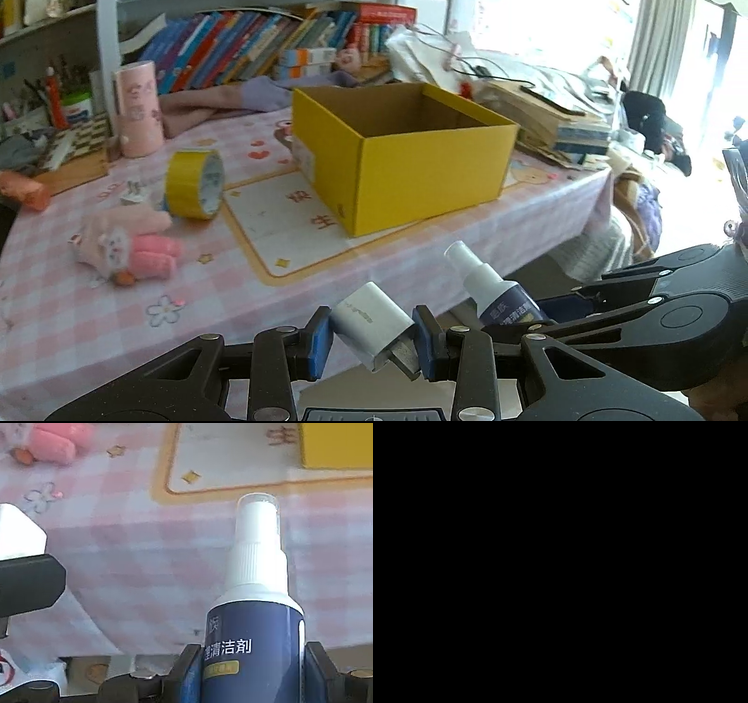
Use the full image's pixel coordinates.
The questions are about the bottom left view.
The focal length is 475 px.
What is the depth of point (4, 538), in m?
0.14
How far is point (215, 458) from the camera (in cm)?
36.7
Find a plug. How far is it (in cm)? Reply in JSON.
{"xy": [3, 534], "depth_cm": 14.4}
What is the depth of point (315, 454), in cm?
33.2
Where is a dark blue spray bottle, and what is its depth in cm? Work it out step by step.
Position in the image: (253, 664)
Endpoints: (204, 639), (305, 639)
Size in pixels = 305 - 204 = 101 px
True size ≈ 2.8 cm
Distance = focal length · true size / size in pixels = 475 · 2.8 / 101 = 13.2 cm
